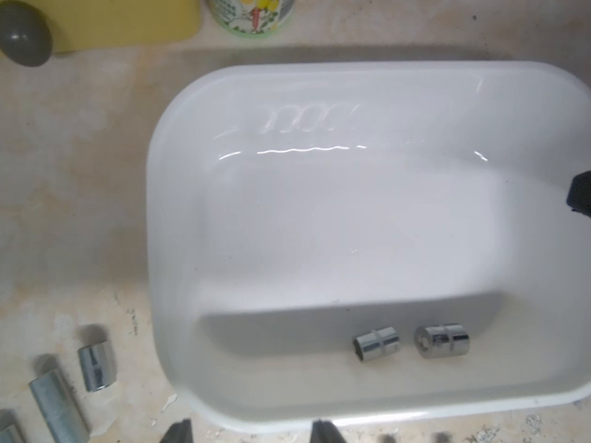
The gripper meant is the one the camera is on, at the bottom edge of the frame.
fingertips to the green-lidded canister: 22.0 cm
